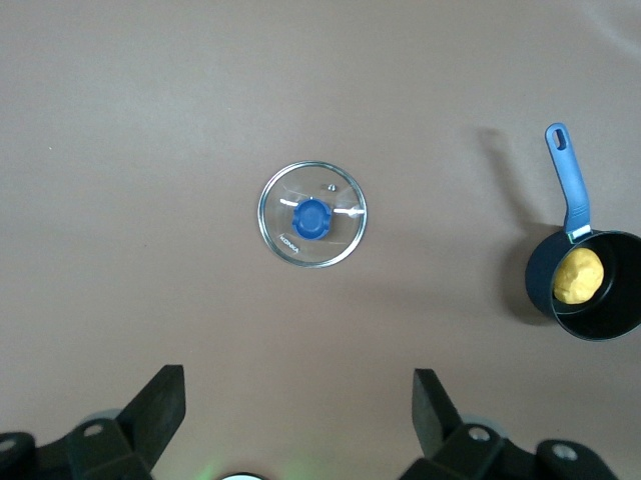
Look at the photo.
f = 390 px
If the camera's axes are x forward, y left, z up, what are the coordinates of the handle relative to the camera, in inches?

20.8, -12.6, 5.8

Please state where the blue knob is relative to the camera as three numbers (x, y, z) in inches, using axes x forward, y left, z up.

22.5, 0.6, 1.7

